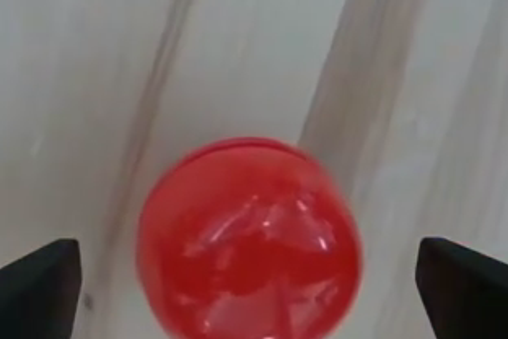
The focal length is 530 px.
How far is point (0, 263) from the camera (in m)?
0.143
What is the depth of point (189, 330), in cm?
11.5
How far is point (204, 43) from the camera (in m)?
0.146
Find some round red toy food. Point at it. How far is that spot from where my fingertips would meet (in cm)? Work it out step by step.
Where the fingertips would meet: at (254, 266), depth: about 11.0 cm
Round red toy food: at (246, 233), depth: about 11.3 cm
Forward = object depth - fingertip depth = 11.3 - 11.0 = 0.3 cm
Right of the fingertips: about -0.1 cm
Down from the fingertips: about -0.6 cm
Distance = sqrt(forward^2 + right^2 + down^2) = sqrt(0.3^2 + (-0.1)^2 + (-0.6)^2) = 0.7 cm
